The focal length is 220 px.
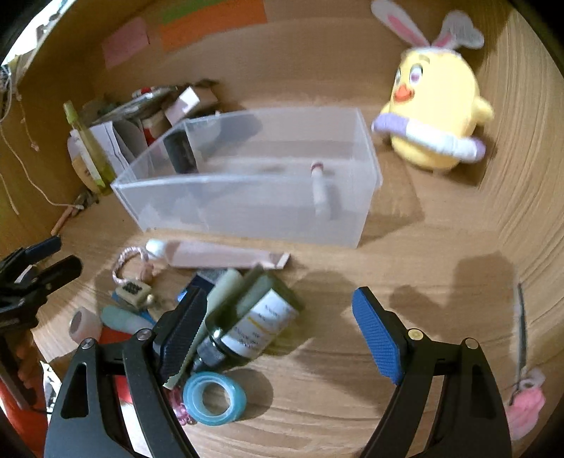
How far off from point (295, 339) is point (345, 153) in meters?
0.240

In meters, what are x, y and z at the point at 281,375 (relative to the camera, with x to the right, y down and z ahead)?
(0.003, 0.096, 0.125)

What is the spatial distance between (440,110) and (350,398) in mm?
282

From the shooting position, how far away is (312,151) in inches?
11.15

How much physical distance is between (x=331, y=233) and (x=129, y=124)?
0.358 meters

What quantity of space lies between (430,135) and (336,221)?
0.480ft

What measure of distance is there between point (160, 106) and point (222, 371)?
0.395 metres

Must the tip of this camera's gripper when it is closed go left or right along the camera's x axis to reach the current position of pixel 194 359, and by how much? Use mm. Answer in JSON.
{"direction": "left", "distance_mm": 58}

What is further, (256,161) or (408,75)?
(256,161)

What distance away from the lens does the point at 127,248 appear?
0.748ft

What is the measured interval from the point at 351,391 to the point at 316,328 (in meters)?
0.055

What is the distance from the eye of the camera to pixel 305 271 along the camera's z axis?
0.586ft

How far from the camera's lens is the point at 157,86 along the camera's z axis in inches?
12.75

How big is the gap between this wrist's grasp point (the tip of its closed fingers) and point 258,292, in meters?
0.018

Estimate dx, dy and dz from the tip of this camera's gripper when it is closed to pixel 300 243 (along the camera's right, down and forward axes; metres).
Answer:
(0.020, -0.028, 0.069)

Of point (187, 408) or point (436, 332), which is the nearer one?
point (187, 408)

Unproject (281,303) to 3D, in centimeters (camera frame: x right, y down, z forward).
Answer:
(0.2, 3.7, 11.2)

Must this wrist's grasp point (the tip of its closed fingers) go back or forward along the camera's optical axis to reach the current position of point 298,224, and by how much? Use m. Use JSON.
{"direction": "forward", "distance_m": 0.049}

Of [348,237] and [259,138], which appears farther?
[259,138]

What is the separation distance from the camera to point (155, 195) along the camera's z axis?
18.4 cm

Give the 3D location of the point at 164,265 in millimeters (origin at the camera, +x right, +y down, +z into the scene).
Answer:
(-117, 33, 201)

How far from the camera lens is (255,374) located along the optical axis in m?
0.127

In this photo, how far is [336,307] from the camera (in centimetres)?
15.3

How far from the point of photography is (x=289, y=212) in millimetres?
168

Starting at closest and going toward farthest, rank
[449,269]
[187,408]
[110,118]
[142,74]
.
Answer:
[187,408]
[449,269]
[110,118]
[142,74]

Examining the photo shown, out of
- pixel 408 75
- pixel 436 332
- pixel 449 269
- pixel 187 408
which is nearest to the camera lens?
pixel 187 408

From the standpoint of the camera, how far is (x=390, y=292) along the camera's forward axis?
153 mm
